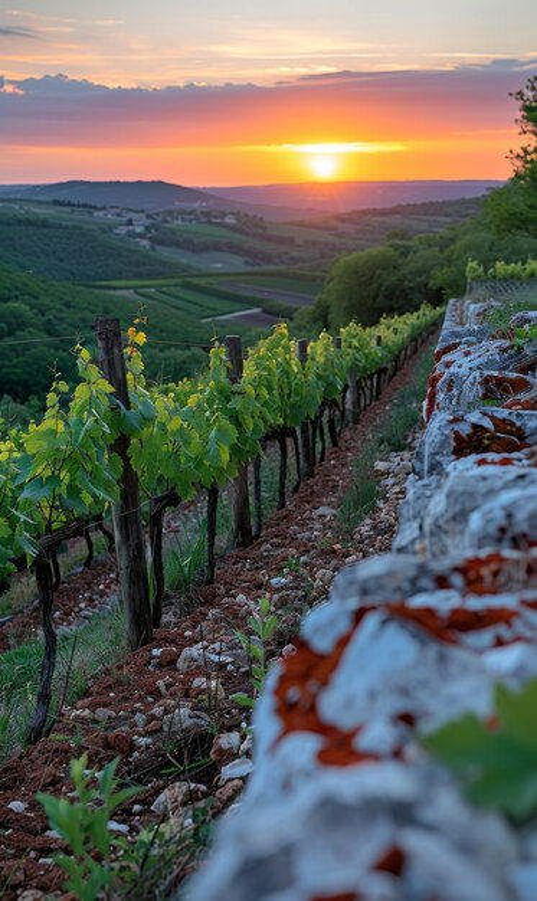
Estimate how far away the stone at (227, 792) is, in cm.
337.7
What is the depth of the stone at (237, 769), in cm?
357.6
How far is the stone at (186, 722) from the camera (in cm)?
433.6
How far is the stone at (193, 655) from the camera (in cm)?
548.8
